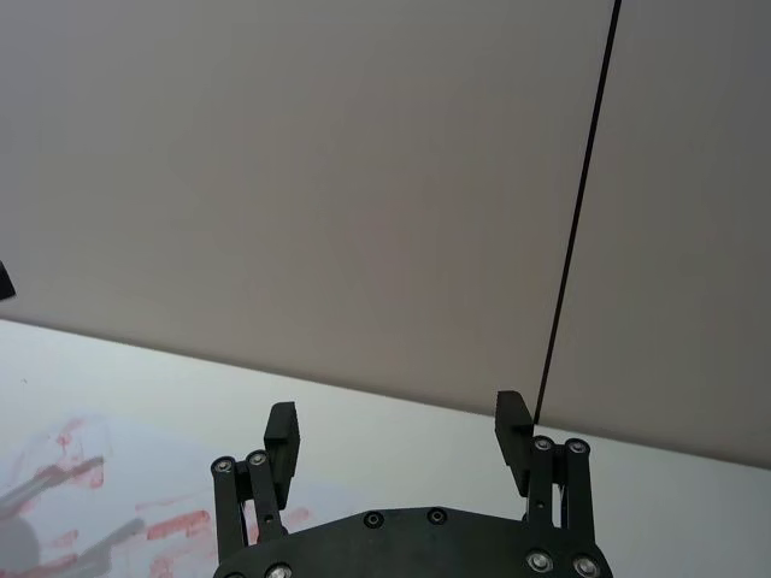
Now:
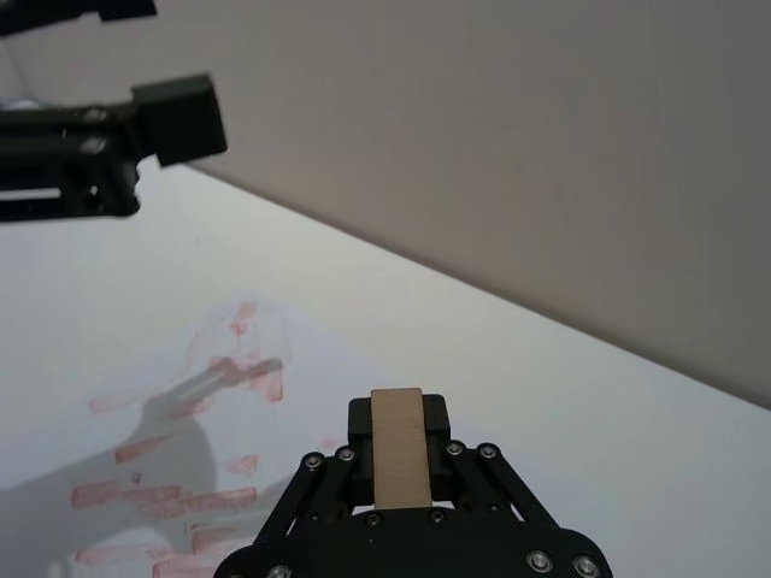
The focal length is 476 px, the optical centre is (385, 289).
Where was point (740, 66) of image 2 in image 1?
[368, 215]
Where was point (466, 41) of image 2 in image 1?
[225, 210]
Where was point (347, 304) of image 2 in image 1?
[161, 405]
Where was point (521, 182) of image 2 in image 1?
[280, 295]
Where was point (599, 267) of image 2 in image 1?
[343, 344]
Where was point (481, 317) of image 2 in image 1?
[268, 395]
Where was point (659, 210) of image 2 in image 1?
[361, 300]
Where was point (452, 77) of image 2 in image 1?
[221, 232]
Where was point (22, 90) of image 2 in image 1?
out of view
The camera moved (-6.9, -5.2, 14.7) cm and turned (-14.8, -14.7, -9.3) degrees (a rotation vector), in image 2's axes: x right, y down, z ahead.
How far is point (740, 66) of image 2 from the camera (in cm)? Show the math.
Same point in image 1: (368, 215)
Lens distortion: small
With the camera's turn undone = (368, 215) rotated by (14.8, 14.7, 9.3) degrees = (520, 85)
Parallax in x = 520 - 740 = -220 px
Pixels from centre = 520 - 385 = 135 px
Depth = (focal length × move right - pixels from centre × move ahead) / parallax = (476 × (-6.9) - 135 × 14.7) / (-220) = (-3284.4 - 1984.5) / (-220) = -5268.9 / (-220) = 23.9 cm
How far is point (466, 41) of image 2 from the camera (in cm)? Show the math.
Same point in image 1: (225, 210)
Lens distortion: small
With the camera's turn undone = (225, 210) rotated by (14.8, 14.7, 9.3) degrees = (370, 66)
Parallax in x = 370 - 466 = -96 px
Pixels from centre = 370 - 385 = -15 px
Depth = (focal length × move right - pixels from centre × move ahead) / parallax = (476 × (-6.9) - (-15) × 14.7) / (-96) = (-3284.4 - (-220.5)) / (-96) = -3063.9 / (-96) = 31.9 cm
